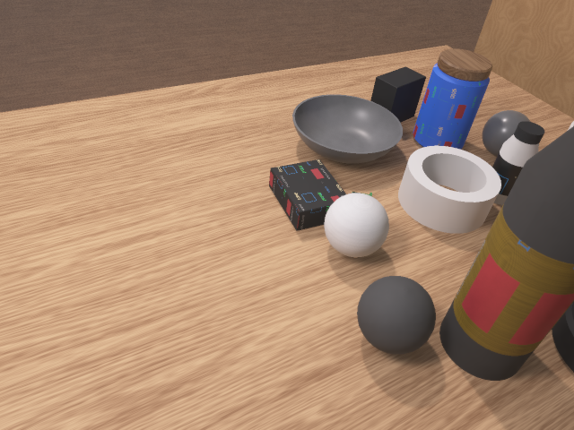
Is the box at 399,91 nearer the camera than the ball at 396,314, or is it the reverse?
Answer: The ball
Is the camera more than 1200 mm away from the spot at pixel 18,60? (yes/no)
Answer: Yes
Please report the distance between the lens and the spot at pixel 153,99. (in mm)
Answer: 704 mm
What's the distance to the spot at pixel 396,121 from the camera position, in mm?
Answer: 644 mm
From where the camera sits, does the spot at pixel 385,83 lie nearer than the spot at pixel 409,321? (yes/no)
Answer: No
How much farther from the camera is the spot at pixel 282,213 than the spot at pixel 385,292, in mm?
Answer: 155 mm
Estimate how far the ball at 396,314 lies from the spot at pixel 385,292 in the physical scene. (in mm)
Answer: 21 mm
How far would I have to move to get from the spot at pixel 18,60 to the box at 399,91 in a straight line, in mm?
Answer: 2239 mm
